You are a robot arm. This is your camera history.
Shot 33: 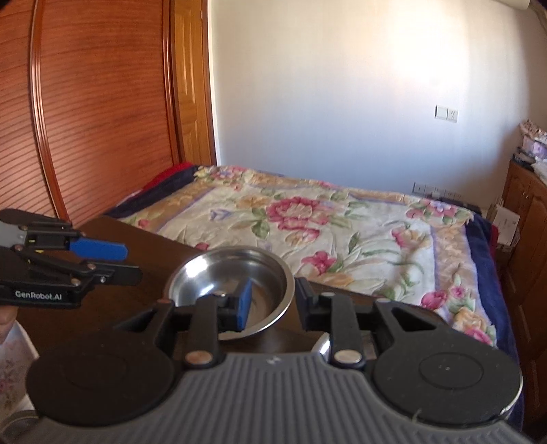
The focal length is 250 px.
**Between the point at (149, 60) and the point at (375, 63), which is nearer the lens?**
the point at (149, 60)

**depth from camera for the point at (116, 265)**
17.0 centimeters

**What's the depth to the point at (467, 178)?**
139.5 centimeters

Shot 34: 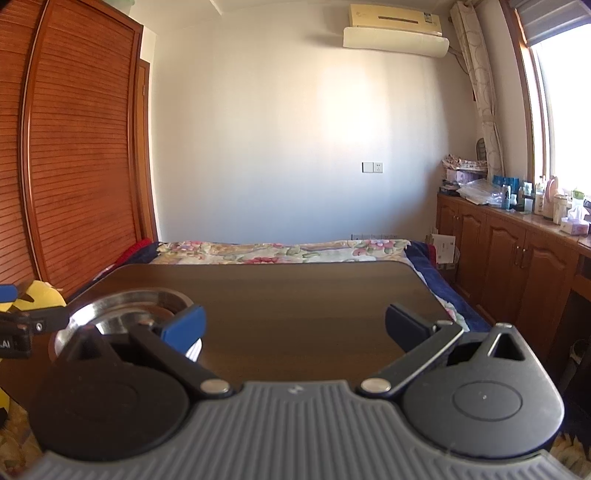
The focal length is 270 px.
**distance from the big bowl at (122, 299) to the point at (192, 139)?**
211.2 centimeters

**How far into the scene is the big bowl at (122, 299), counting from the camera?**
27.7 centimeters

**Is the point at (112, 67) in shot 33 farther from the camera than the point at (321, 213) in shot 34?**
no

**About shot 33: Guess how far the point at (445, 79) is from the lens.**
117.3 centimeters

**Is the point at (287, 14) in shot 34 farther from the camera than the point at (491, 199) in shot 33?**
yes

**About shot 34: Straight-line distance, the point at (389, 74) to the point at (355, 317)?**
215.4 centimeters

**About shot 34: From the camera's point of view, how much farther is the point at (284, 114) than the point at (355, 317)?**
160.5 centimeters

